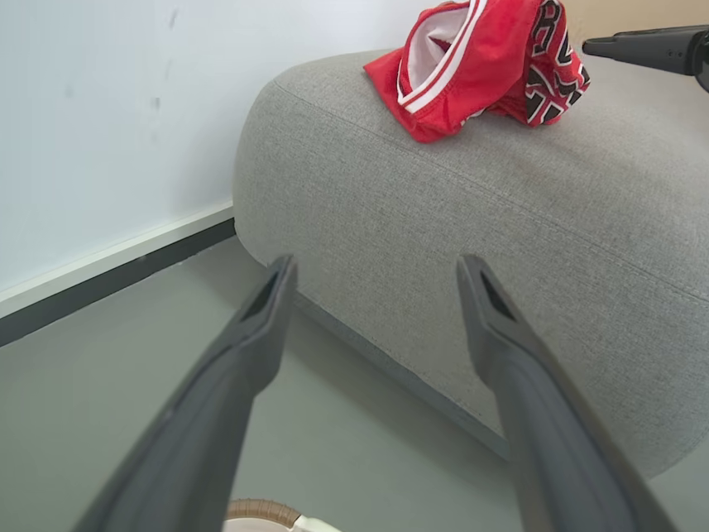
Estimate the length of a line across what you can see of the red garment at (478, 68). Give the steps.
True size ≈ 16.7 cm
Opposite edges: (382, 97), (569, 42)
Size in pixels = √((569 − 382)² + (97 − 42)²) = 195 px
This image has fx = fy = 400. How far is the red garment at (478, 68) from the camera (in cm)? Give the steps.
Depth = focal length × true size / size in pixels = 400 × 16.7 / 195 = 34.3 cm
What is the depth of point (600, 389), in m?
0.328
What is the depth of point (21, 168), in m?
0.396
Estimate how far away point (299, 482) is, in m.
0.430
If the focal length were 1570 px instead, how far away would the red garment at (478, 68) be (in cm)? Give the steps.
Depth = focal length × true size / size in pixels = 1570 × 16.7 / 195 = 134.5 cm
